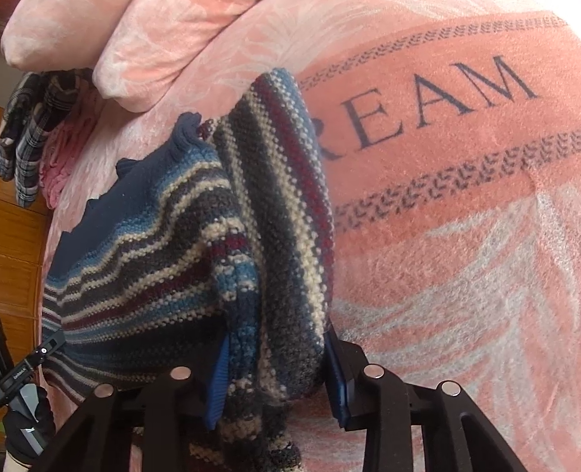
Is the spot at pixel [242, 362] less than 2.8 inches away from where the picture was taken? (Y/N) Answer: N
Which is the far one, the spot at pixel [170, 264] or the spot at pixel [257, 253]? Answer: The spot at pixel [170, 264]
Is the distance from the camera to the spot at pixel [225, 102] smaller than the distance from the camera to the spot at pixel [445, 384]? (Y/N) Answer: N
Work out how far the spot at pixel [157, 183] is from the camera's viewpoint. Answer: ~6.3 inches
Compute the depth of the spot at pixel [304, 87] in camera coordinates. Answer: ~6.7 inches
